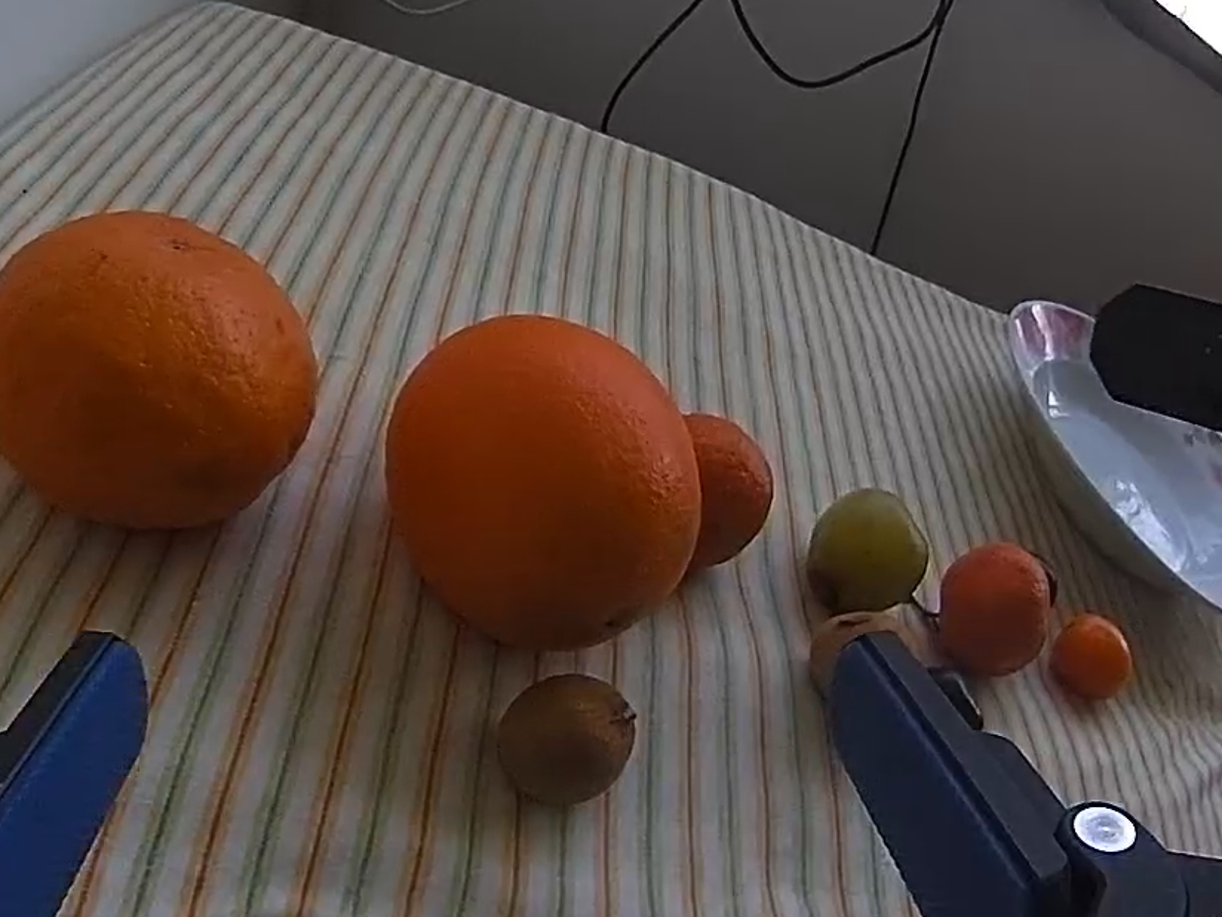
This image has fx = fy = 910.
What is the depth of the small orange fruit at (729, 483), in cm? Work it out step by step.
True span ~ 3.5 cm
Endpoints: (728, 419), (732, 557)
Apparent span = sqrt((732 - 728)**2 + (557 - 419)**2) = 138 px
Depth = focal length * true span / apparent span = 910 * 3.5 / 138 = 23.1 cm
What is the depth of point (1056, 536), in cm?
29.4
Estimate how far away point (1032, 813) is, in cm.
6.7
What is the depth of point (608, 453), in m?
0.171
